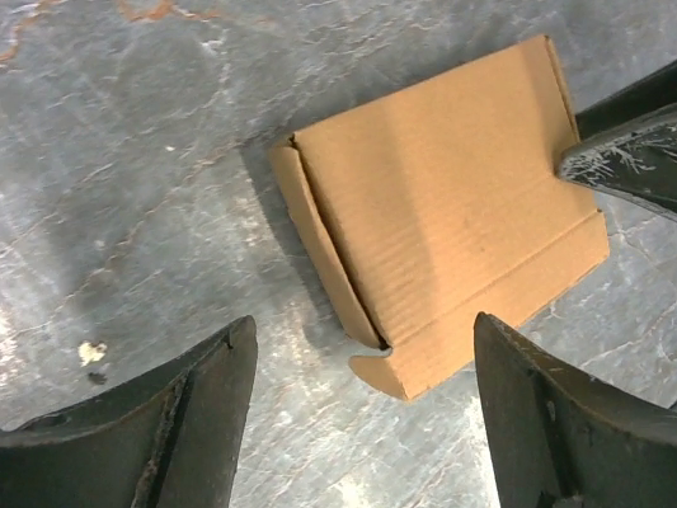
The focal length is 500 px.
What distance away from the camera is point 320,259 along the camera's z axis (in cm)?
18.5

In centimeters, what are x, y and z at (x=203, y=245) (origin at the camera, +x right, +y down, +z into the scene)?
(-4.8, -0.3, 18.3)

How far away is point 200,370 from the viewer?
0.339 feet

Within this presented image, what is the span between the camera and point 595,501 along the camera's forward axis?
0.220ft

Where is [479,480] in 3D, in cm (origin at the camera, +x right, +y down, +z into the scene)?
(7.4, 12.0, 25.5)

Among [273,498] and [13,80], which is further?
[273,498]

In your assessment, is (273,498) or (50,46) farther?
(273,498)

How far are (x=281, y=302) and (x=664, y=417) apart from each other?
0.475 feet

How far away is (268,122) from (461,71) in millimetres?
76

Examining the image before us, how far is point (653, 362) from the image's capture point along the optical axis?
0.31 metres

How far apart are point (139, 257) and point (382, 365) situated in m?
0.09

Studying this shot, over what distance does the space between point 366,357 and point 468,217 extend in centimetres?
6.7

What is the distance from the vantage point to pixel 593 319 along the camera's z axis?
283mm

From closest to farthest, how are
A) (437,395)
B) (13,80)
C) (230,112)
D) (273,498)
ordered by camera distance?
(13,80) < (230,112) < (273,498) < (437,395)

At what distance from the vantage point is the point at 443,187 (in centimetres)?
18.6

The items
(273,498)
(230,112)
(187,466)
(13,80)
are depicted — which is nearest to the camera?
(187,466)

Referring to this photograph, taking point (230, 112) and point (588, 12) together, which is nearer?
point (230, 112)

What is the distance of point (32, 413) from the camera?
0.17 m

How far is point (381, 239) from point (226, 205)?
58 millimetres

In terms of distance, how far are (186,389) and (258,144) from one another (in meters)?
0.12

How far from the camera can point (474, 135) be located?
0.19m

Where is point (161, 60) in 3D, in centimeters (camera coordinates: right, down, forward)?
(-5.9, -6.5, 17.2)

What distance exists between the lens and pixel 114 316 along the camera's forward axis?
0.568 ft
